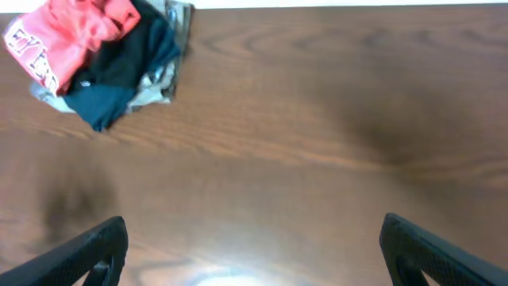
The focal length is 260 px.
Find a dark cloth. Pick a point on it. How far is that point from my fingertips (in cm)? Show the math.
Where the fingertips would meet: pixel (251, 236), depth: about 9.5 cm
Dark cloth: pixel (131, 56), depth: about 46.0 cm
Ahead = object depth - fingertip depth = 46.0 - 9.5 = 36.5 cm
Right of the fingertips: about -21.6 cm
Down from the fingertips: about -18.8 cm
Distance = sqrt(ahead^2 + right^2 + down^2) = sqrt(36.5^2 + (-21.6)^2 + (-18.8)^2) = 46.4 cm
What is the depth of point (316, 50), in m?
0.50
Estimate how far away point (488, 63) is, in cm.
43.3
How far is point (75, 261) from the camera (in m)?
0.07
